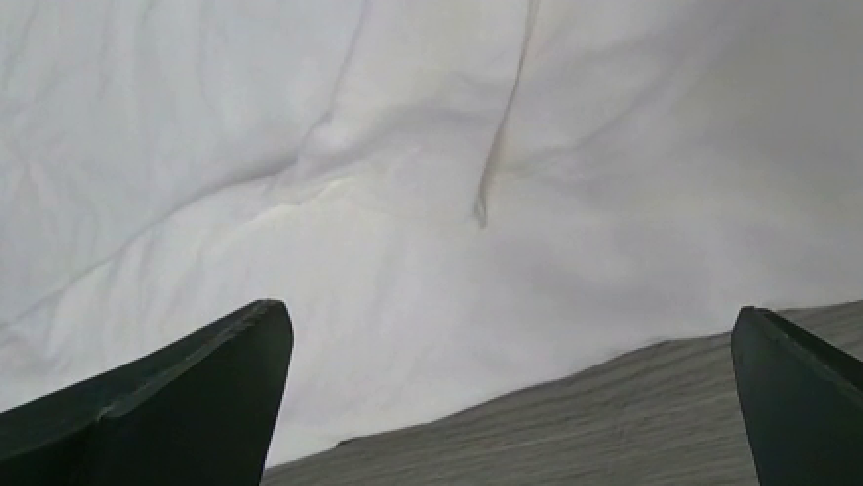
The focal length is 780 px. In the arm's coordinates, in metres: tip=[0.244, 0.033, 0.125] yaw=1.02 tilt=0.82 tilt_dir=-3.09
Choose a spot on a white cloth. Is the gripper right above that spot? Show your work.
White cloth: pixel (520, 64)
Going straight down, the gripper lands at: (696, 211)
Gap right in the picture ≈ -0.063 m
Gap up in the picture ≈ 0.043 m
Picture right, in the arm's axes = (cos(yaw), sin(yaw)) = (cos(1.02), sin(1.02)) = (0.523, 0.852)
Picture up, in the arm's axes = (-sin(yaw), cos(yaw)) = (-0.852, 0.523)
Move = gap right × picture right + gap up × picture up = -0.063 × (0.523, 0.852) + 0.043 × (-0.852, 0.523) = (-0.070, -0.031) m
Target = tip + move = (0.244, 0.033) + (-0.070, -0.031) = (0.174, 0.002) m
Distance to move = √((-0.070)² + (-0.031)²) = 0.077 m
Lined up (within 0.02 m)? 0.077 ≥ 0.02, so no
